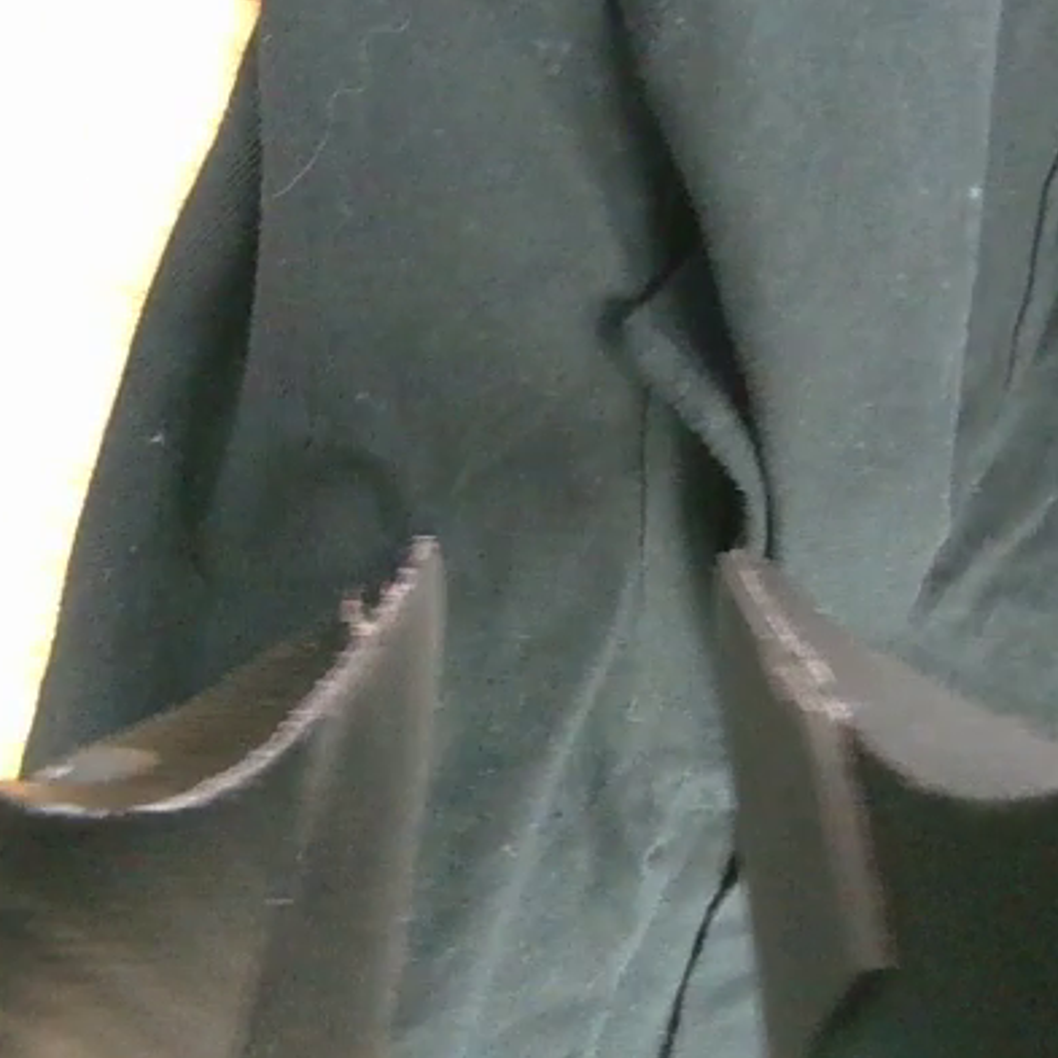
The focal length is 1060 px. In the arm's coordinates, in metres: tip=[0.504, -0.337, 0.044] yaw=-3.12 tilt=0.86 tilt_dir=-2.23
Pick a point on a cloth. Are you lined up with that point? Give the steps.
Cloth: pixel (625, 238)
Going straight down, the gripper lands at: (524, 547)
Error right in the picture ≈ 0.016 m
Error up in the picture ≈ 0.046 m
Picture right, in the arm's axes = (cos(yaw), sin(yaw)) = (cos(-3.12), sin(-3.12)) = (-1.000, -0.022)
Picture up, in the arm's axes = (-sin(yaw), cos(yaw)) = (0.022, -1.000)
Move = error right * picture right + error up * picture up = 0.016 * (-1.000, -0.022) + 0.046 * (0.022, -1.000) = (-0.015, -0.046) m
New position = tip + move = (0.504, -0.337) + (-0.015, -0.046) = (0.489, -0.383) m
Length of the move = sqrt((-0.015)^2 + (-0.046)^2) = 0.048 m
Lined up (within 0.02 m)? 0.048 >= 0.02, so no
